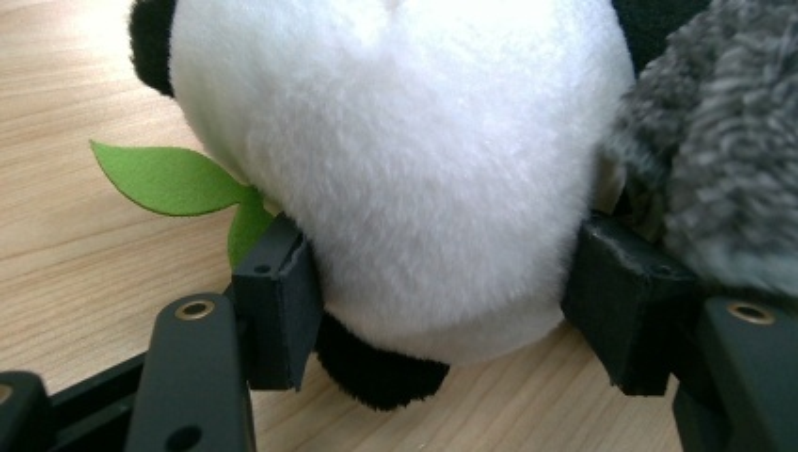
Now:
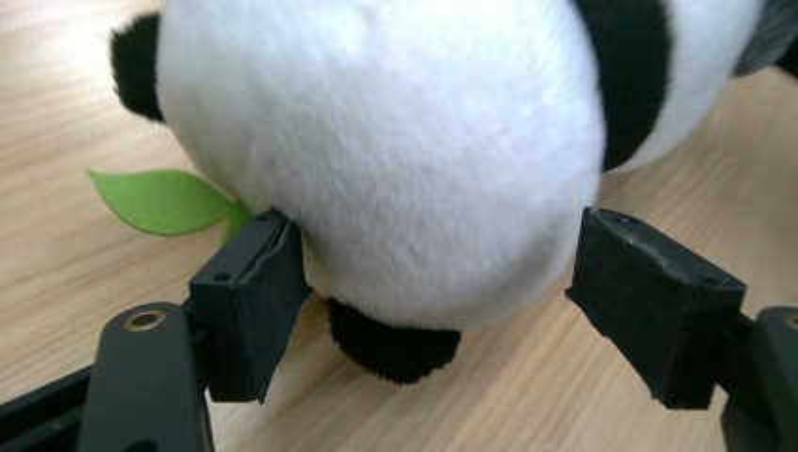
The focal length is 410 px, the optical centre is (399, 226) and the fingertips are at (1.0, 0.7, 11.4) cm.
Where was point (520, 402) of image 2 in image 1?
[528, 439]
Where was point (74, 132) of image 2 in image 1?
[87, 109]
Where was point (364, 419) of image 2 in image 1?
[359, 441]
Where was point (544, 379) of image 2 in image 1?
[556, 416]
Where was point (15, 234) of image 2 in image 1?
[13, 207]
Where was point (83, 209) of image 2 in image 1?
[87, 188]
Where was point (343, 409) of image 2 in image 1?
[334, 431]
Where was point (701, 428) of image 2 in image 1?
out of view
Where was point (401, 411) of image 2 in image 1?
[399, 437]
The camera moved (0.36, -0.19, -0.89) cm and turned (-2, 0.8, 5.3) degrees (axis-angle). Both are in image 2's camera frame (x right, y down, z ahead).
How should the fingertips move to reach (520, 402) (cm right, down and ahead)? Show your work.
In image 1: (528, 439)
Lens distortion: small
Corrected for the turn = (528, 439) rotated by (2, -0.8, -5.3) degrees = (538, 408)
Disparity in x = 538 − 520 = 18 px
Pixels from centre = 538 − 399 = 139 px
Depth = (focal length × move right − pixels from centre × move ahead) / disparity = (410 × 0.36 − 139 × (-0.89)) / 18 = (147.6 − (-123.71)) / 18 = 271.31 / 18 = 15.1 cm
Right of the camera = (x − centre x) × depth / focal length = (520 − 399) × 15.1 / 410 = 4.5 cm
Down from the camera = (y − centre y) × depth / focal length = (402 − 226) × 15.1 / 410 = 6.5 cm
From the fingertips = (right, down, depth) − fingertips = (4.5, 6.5, 15.1) − (1.0, 0.7, 11.4) = (3.5, 5.8, 3.7) cm
Between the fingers? no
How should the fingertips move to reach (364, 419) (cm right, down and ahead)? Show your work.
In image 1: (359, 441)
Lens distortion: small
Corrected for the turn = (359, 441) rotated by (2, -0.8, -5.3) degrees = (373, 426)
Disparity in x = 373 − 364 = 9 px, too small to triangulate
Depth ≈ 13.4 cm
Right of the camera = (x − centre x) × depth / focal length = (364 − 399) × 13.4 / 410 = -1.1 cm
Down from the camera = (y − centre y) × depth / focal length = (419 − 226) × 13.4 / 410 = 6.3 cm
From the fingertips = (right, down, depth) − fingertips = (-1.1, 6.3, 13.4) − (1.0, 0.7, 11.4) = (-2.1, 5.6, 2.0) cm
Between the fingers? no
